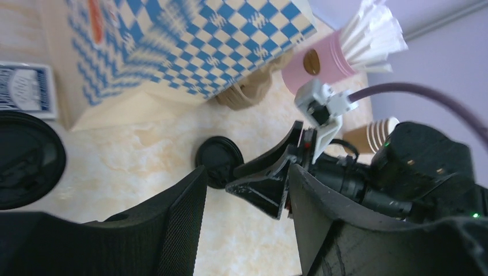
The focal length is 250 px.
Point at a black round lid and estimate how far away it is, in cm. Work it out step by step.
Location: (33, 153)
Edges: (33, 116), (33, 202)
Apparent size = 202 - 116 = 86 px
Actual size ≈ 8.6 cm
Distance from the camera = focal length · actual size / apparent size = 250 · 8.6 / 86 = 25.0 cm
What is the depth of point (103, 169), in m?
0.324
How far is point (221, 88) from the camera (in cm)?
29.4
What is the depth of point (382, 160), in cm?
22.7
